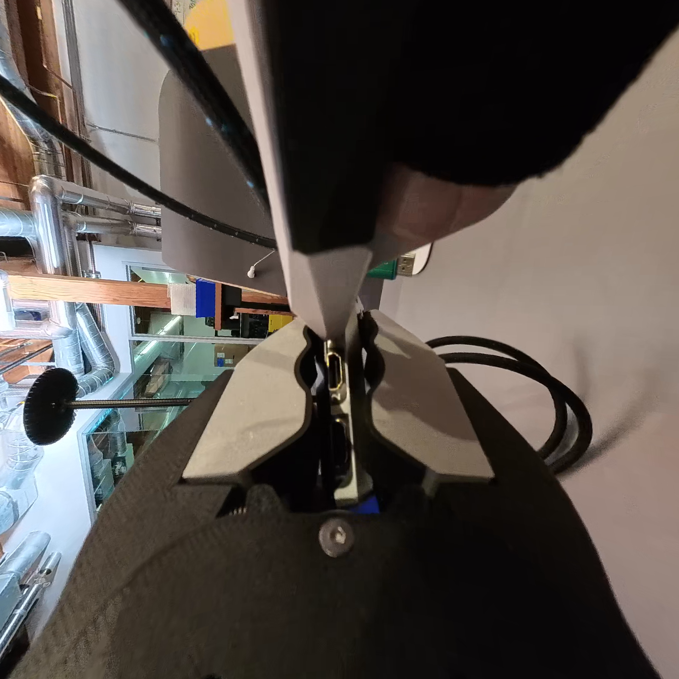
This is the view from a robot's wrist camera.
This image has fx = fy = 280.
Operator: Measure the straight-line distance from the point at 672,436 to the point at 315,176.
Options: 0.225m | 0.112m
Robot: 0.225m
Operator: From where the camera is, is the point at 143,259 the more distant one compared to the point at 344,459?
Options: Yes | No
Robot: Yes
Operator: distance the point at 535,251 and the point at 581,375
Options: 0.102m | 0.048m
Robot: 0.102m
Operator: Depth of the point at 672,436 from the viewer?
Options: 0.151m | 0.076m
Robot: 0.151m
